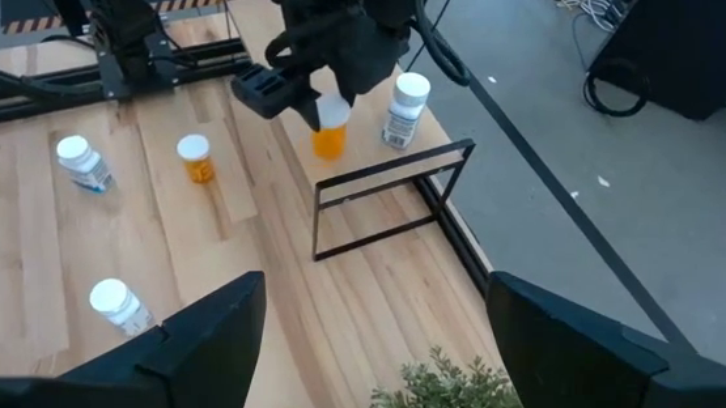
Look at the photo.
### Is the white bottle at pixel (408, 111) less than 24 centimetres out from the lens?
Nope.

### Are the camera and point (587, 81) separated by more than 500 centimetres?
Nope.

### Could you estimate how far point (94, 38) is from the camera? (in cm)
Roughly 64.6 centimetres from the viewpoint.

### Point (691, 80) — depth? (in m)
The depth is 2.081 metres.

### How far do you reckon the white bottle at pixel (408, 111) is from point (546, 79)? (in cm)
My estimate is 205.0 centimetres.

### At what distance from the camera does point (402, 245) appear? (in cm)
It's about 63.7 centimetres away.

